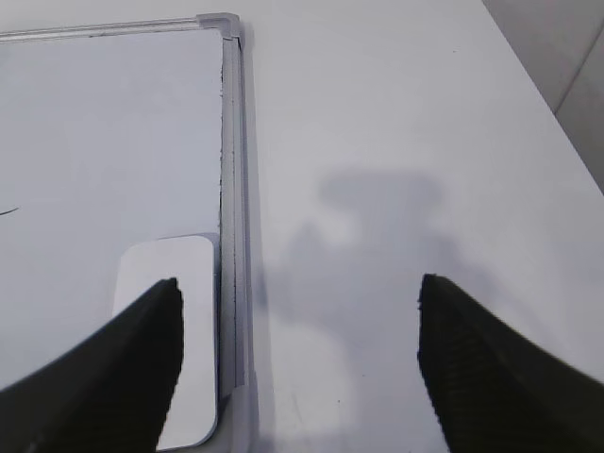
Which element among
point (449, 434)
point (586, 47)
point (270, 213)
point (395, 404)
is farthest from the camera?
point (586, 47)

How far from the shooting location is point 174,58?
47.2 centimetres

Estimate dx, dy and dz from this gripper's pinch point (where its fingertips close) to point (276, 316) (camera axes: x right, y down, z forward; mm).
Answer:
(-18, 46, 188)

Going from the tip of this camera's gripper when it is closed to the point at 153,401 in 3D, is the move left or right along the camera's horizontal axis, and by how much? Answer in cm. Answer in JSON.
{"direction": "left", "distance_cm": 3.1}

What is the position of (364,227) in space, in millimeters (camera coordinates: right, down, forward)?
(46, 14, 351)

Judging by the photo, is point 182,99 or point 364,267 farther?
point 182,99

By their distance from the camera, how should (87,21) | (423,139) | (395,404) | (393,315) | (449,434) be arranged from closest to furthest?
1. (449,434)
2. (395,404)
3. (393,315)
4. (423,139)
5. (87,21)

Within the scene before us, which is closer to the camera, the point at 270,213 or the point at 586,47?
the point at 270,213

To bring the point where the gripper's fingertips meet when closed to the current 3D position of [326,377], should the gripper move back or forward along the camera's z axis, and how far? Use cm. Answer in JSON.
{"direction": "forward", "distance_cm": 16.5}

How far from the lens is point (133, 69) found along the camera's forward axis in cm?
46.2

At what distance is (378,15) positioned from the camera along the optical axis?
519 mm

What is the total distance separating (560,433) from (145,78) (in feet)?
1.518

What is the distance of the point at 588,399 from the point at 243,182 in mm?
323

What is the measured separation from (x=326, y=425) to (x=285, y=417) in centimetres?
2.4

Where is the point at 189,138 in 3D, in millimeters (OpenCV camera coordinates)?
(-100, -62, 403)

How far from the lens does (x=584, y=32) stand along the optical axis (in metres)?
0.630

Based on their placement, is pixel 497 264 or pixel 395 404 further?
pixel 497 264

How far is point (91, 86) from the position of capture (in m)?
0.448

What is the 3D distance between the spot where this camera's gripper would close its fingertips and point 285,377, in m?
0.183

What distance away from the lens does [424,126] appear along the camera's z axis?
1.363ft

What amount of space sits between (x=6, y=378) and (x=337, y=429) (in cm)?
20.1

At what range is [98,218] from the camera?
0.354m

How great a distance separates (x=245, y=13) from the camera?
0.521m

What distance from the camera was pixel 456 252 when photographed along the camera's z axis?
33.8 centimetres

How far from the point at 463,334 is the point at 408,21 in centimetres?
48.5

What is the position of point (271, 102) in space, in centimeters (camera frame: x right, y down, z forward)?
(-3.1, -10.1, 43.7)

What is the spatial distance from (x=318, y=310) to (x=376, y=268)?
0.053 m
